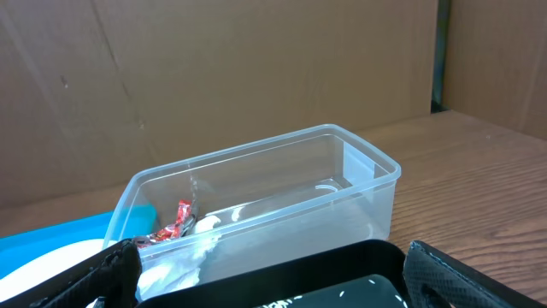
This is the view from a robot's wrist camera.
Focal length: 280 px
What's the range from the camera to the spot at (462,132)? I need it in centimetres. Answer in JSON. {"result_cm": 56.1}
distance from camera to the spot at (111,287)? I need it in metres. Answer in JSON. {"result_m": 0.079}
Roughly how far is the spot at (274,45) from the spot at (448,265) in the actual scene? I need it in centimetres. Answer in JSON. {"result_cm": 53.8}
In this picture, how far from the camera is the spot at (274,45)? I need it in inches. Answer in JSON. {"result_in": 21.7}
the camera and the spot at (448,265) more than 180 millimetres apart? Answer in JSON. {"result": false}
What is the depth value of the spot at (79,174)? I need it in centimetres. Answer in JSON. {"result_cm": 58.9}
